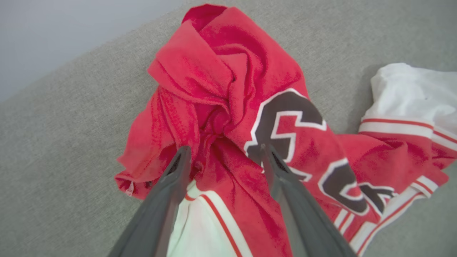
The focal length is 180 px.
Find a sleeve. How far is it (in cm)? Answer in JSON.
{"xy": [402, 149], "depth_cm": 14.4}
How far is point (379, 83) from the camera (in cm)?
18.3
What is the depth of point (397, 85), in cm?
17.4
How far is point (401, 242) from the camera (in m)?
0.189
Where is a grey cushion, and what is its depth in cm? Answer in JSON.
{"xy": [67, 118], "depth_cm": 16.3}
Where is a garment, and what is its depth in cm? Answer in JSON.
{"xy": [348, 172], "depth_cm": 10.5}
